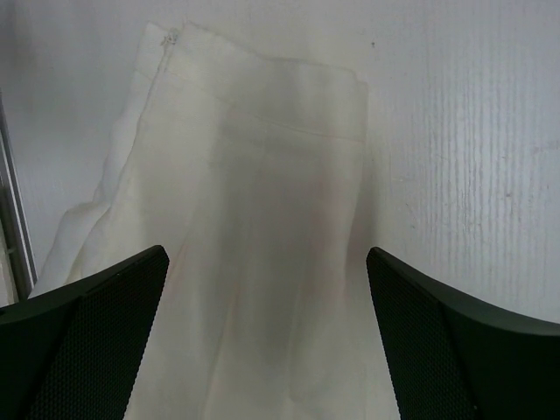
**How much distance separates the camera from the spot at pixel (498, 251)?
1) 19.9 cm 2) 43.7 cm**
1

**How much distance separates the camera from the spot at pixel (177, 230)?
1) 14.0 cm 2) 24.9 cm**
2

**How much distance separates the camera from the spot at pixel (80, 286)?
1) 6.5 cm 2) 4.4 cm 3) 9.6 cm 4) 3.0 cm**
3

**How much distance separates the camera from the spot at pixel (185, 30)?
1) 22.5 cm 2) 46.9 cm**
1

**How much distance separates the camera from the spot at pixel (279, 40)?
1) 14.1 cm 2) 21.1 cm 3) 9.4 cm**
2

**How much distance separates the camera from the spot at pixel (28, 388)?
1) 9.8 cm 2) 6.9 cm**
2

